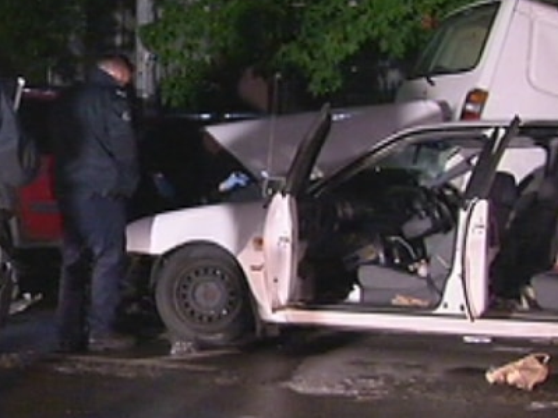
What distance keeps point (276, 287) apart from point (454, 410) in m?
1.48

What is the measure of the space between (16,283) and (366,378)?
400 cm

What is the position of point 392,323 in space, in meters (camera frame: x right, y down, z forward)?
(0.62, 0.63, 10.38)

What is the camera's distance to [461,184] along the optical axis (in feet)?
37.4

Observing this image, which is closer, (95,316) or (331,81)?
(95,316)

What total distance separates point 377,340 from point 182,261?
1571mm

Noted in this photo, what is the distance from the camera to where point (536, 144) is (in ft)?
35.8

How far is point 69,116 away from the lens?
11055 millimetres

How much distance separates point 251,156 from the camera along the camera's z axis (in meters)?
12.9

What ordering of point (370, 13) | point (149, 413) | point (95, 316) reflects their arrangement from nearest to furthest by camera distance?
point (149, 413) < point (95, 316) < point (370, 13)

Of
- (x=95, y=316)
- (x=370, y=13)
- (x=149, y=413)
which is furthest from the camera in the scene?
(x=370, y=13)

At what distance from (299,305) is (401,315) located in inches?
24.2

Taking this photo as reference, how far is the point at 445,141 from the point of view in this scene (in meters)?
10.8

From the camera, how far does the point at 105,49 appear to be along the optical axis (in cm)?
1873

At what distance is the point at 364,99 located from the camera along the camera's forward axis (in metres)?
17.9

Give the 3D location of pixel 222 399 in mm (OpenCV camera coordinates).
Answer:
(-292, 984, 9767)

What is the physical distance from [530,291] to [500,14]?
300 cm

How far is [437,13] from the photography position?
15.6 m

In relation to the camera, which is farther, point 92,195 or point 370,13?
point 370,13

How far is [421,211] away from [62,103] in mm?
2207

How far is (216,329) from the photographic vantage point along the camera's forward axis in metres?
11.0

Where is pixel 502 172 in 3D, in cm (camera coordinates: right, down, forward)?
(131, -22, 1104)

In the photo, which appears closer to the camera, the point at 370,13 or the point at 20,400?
the point at 20,400
